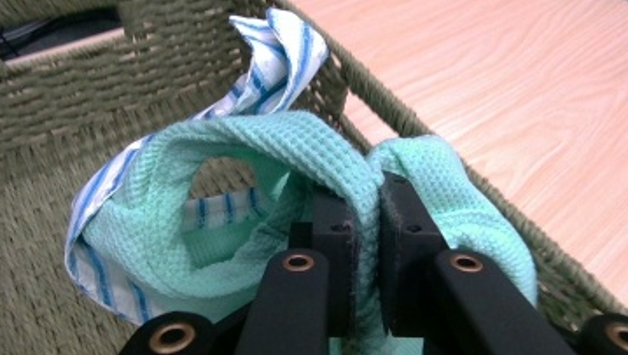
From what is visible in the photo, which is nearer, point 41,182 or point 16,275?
point 16,275

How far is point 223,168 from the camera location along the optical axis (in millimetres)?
303

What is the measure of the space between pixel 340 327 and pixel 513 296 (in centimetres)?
3.6

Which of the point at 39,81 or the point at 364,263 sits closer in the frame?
the point at 364,263

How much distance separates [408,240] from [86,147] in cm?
30.8

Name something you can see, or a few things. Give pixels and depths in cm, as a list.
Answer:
- basket wall (60,81): 28.4 cm

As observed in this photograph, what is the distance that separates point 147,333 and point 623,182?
1.329 ft

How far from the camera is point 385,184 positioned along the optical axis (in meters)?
0.099

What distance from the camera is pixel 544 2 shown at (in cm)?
50.4

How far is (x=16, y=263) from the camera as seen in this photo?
0.818 ft

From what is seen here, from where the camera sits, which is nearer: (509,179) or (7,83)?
(7,83)

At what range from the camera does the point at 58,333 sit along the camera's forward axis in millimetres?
227

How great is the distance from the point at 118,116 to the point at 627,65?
0.553m

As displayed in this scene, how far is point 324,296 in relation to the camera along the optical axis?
2.46 inches

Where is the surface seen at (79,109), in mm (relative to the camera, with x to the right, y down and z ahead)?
(-186, -54, 305)

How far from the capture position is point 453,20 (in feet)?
1.515

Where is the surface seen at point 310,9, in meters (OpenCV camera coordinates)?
(-0.004, -0.200, 0.453)

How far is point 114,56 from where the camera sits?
0.293 meters
